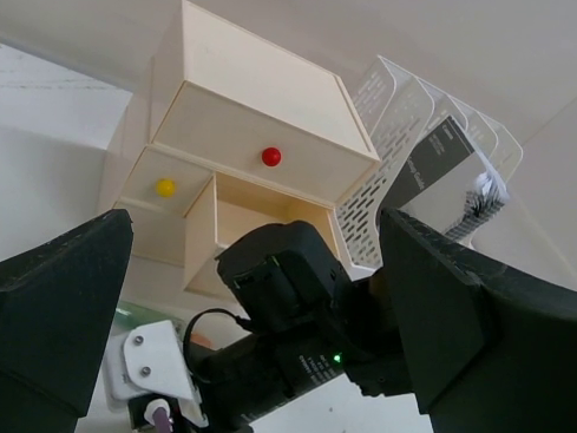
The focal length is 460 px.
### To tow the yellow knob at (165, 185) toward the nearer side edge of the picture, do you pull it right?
no

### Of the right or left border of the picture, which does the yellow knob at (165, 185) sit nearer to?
left

